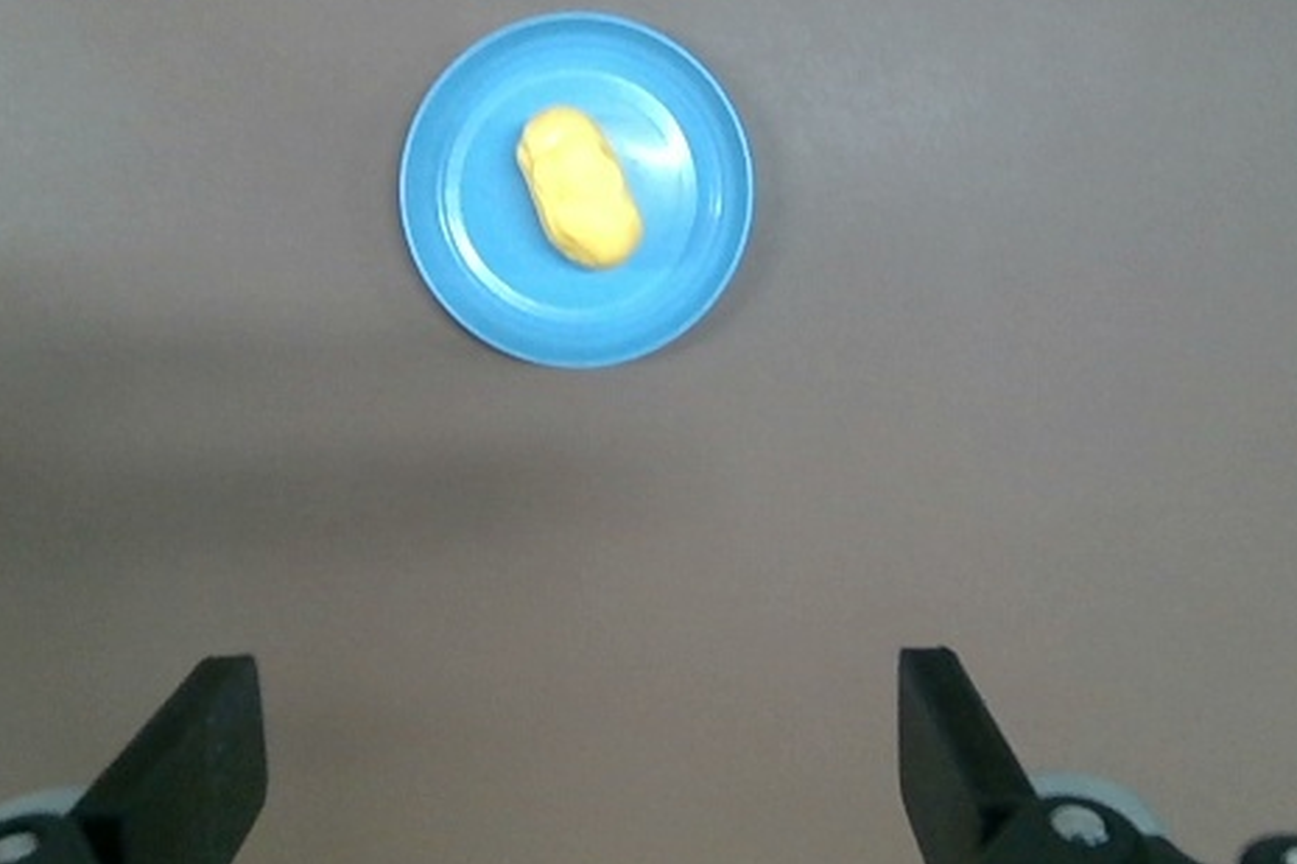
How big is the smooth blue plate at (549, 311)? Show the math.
Real size ≈ 19.8 cm
Edges: (577, 12), (577, 364)
Size in pixels = 364 − 12 = 352 px
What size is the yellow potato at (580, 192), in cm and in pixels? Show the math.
Real size ≈ 9.1 cm
Edges: (547, 109), (610, 268)
Size in pixels = √((610 − 547)² + (268 − 109)²) = 171 px
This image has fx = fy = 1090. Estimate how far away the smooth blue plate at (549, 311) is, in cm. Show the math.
Distance from the camera = focal length × real size / size in pixels = 1090 × 19.8 / 352 = 61.3 cm
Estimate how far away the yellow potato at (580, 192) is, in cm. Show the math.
Distance from the camera = focal length × real size / size in pixels = 1090 × 9.1 / 171 = 58.0 cm
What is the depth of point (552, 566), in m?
0.643
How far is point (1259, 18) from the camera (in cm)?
62.6
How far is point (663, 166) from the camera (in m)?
0.621
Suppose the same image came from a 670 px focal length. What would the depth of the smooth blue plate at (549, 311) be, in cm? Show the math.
Distance from the camera = focal length × real size / size in pixels = 670 × 19.8 / 352 = 37.7 cm
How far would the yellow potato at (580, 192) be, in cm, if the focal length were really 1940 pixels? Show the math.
Distance from the camera = focal length × real size / size in pixels = 1940 × 9.1 / 171 = 103.2 cm
